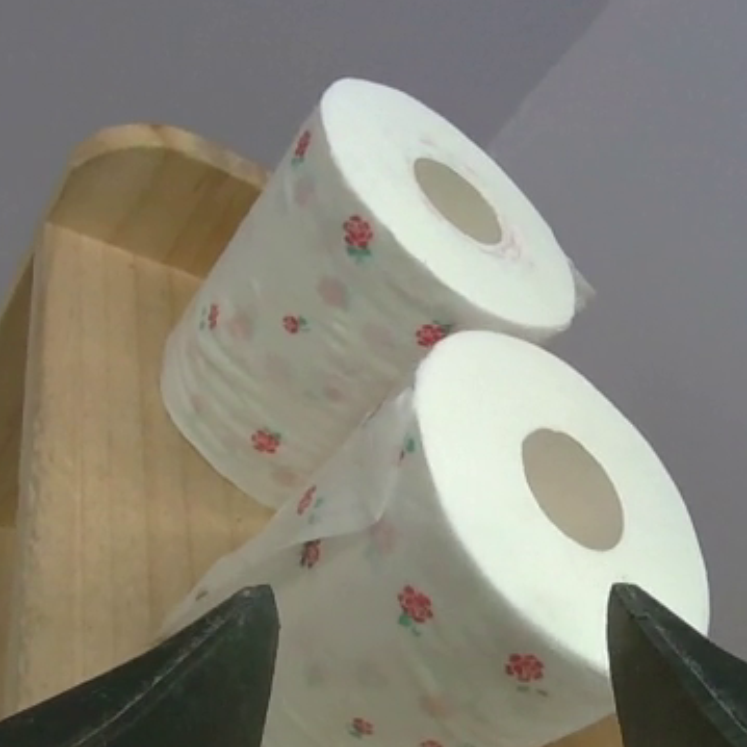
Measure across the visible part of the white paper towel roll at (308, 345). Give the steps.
Real size ~ 14.9 cm
Endpoints: (201, 453), (491, 163)
Apparent size = sqrt((491 - 201)**2 + (453 - 163)**2) = 410 px
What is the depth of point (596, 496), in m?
0.23
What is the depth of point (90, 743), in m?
0.08
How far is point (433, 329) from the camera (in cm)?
24.3
